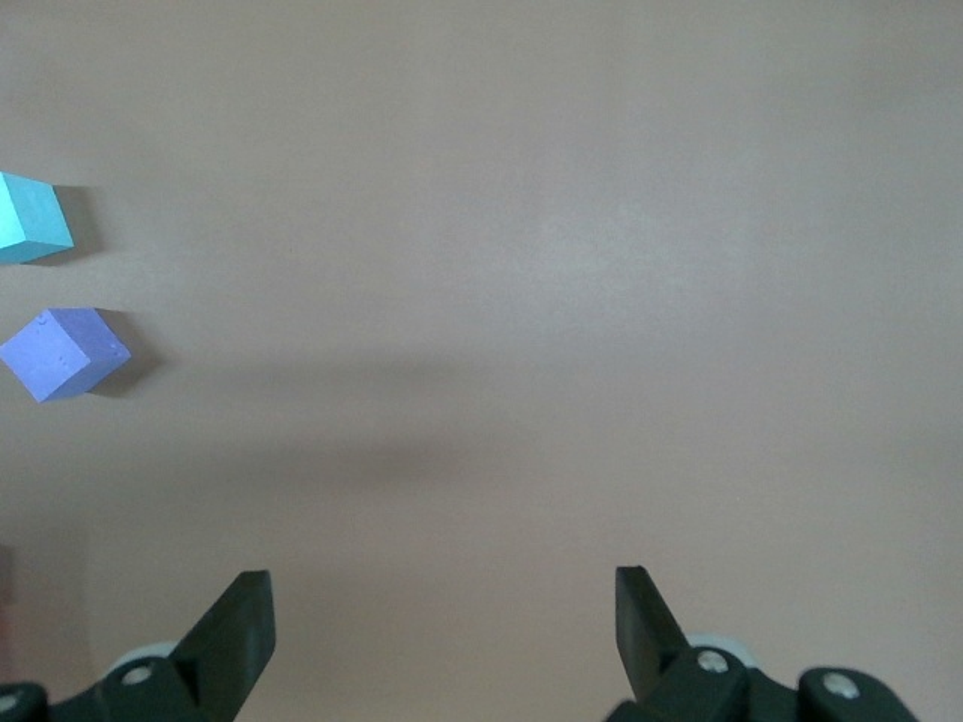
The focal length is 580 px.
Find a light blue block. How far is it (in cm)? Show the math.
Position in the image: (35, 232)
Edges: (36, 181), (36, 257)
Apparent span = 257 − 181 = 76 px
True span ≈ 6.9 cm
Distance from the camera = focal length × true span / apparent span = 580 × 6.9 / 76 = 52.7 cm
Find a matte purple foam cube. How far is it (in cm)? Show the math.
Position in the image: (65, 352)
Edges: (35, 318), (91, 388)
Apparent span = √((91 − 35)² + (388 − 318)²) = 90 px
True span ≈ 8.0 cm
Distance from the camera = focal length × true span / apparent span = 580 × 8.0 / 90 = 51.6 cm
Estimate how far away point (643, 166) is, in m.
0.541
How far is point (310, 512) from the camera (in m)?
0.580
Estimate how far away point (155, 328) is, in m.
0.564
